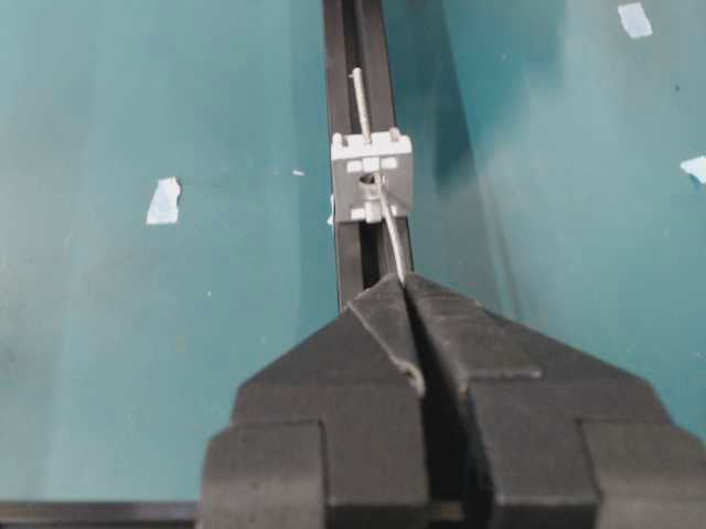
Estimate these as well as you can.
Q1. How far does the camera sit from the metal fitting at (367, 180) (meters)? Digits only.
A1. 0.179

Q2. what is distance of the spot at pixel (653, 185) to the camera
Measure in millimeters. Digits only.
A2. 237

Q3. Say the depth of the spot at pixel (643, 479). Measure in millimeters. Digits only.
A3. 71

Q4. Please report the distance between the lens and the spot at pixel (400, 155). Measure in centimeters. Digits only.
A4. 16.8

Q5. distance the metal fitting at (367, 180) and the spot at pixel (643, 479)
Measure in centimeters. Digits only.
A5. 11.9

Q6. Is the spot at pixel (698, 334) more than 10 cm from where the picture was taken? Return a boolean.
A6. true

